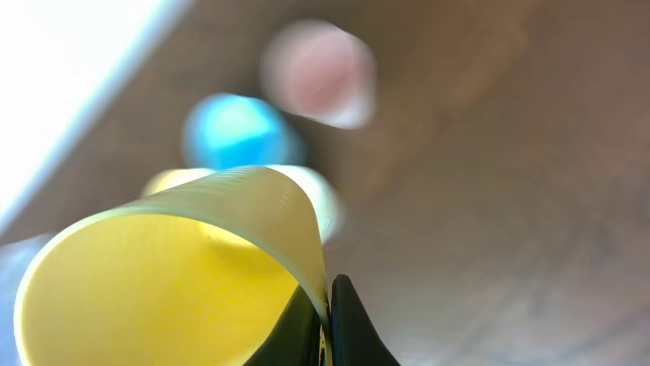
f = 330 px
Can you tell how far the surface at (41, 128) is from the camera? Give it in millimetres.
410

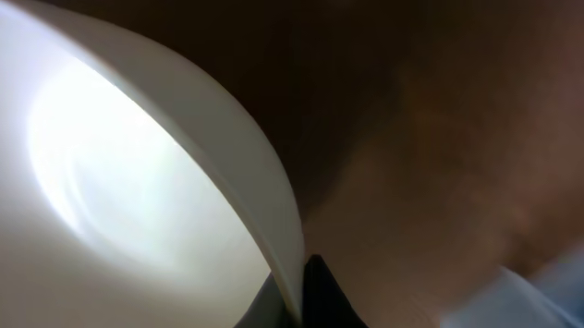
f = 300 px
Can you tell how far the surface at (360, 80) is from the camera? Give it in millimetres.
166

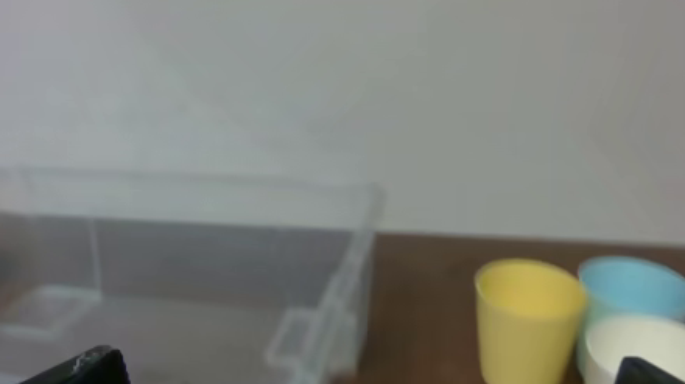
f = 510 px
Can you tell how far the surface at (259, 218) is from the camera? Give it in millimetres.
426

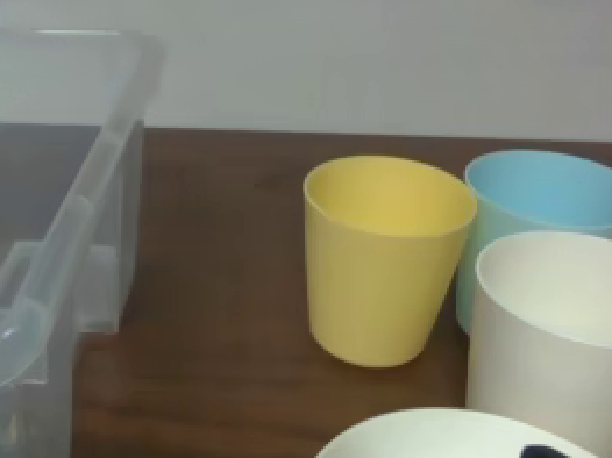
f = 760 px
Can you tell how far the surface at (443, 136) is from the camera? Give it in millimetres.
617

